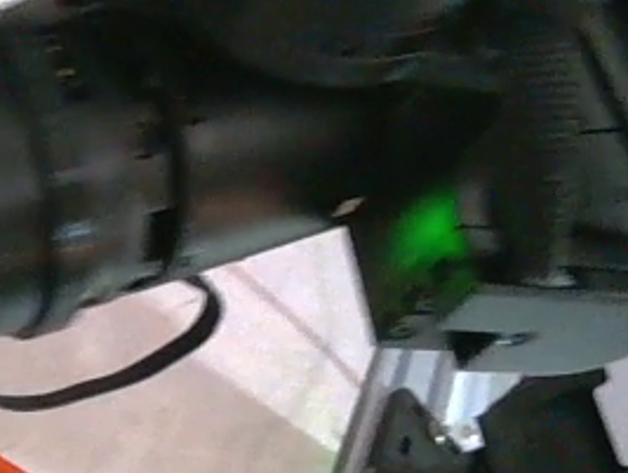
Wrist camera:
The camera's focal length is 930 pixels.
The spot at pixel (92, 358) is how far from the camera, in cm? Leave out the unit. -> 39.3
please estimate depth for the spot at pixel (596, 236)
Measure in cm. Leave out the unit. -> 18.2
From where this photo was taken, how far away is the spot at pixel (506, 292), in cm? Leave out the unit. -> 17.0
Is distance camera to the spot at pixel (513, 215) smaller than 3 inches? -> no
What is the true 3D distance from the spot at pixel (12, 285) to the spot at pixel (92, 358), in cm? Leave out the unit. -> 26.6
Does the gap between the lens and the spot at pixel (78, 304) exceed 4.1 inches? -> yes
